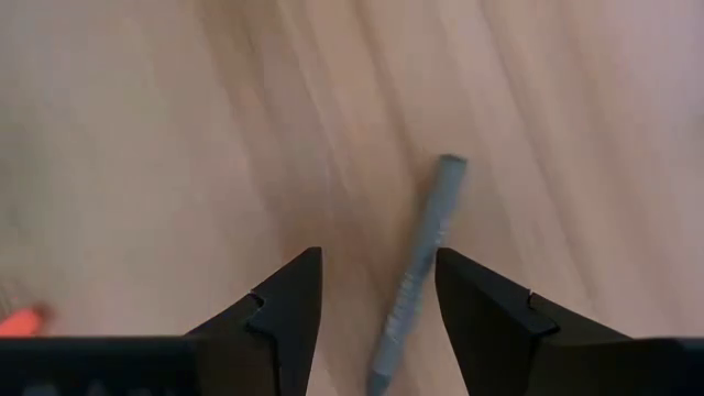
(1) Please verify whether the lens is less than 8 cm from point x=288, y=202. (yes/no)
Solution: No
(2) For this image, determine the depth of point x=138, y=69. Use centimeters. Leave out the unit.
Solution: 12.0
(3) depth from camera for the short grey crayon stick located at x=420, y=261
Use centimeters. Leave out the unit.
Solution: 11.7
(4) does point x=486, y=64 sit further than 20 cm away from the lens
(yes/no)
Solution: No
